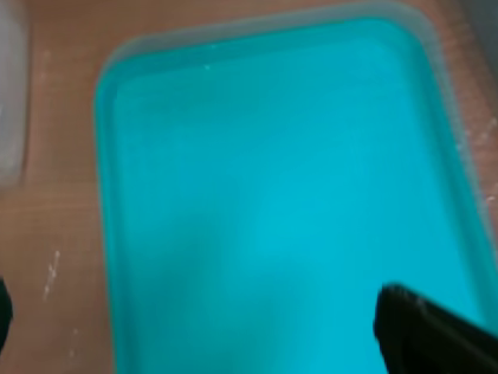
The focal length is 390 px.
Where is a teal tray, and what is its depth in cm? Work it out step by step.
Pixel: (289, 200)
Endpoints: (104, 227), (467, 173)
Size in pixels = sqrt((467 - 104)**2 + (227 - 173)**2) = 367 px
Physical size ~ 30.4 cm
Distance = focal length * physical size / size in pixels = 390 * 30.4 / 367 = 32.3 cm
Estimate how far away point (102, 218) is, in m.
0.340
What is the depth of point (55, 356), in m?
0.319
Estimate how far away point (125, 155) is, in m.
0.349
